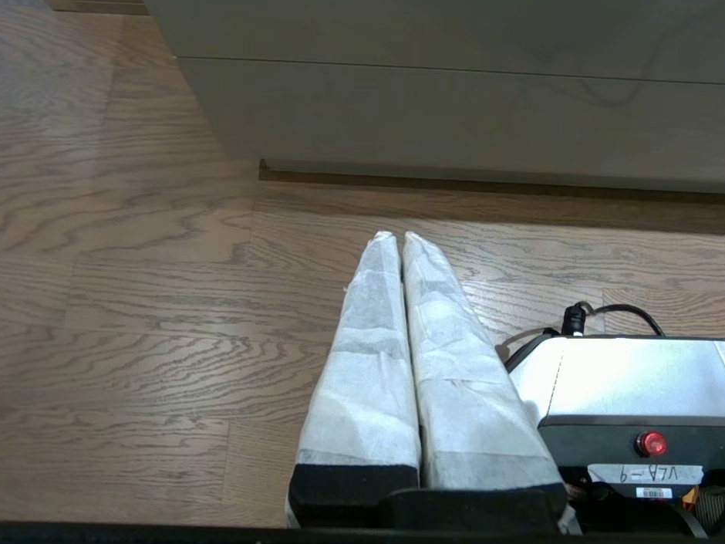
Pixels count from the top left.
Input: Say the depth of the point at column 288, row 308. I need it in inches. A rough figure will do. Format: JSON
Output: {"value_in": 35}
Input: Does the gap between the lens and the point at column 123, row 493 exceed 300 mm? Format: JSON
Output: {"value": true}
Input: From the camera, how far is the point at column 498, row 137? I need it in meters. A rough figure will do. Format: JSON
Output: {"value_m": 0.75}
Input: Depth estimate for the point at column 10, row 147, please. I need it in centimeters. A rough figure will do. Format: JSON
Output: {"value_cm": 95}
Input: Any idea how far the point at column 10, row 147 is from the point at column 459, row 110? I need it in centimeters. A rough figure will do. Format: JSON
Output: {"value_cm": 84}
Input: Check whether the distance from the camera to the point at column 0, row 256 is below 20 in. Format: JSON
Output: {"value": false}
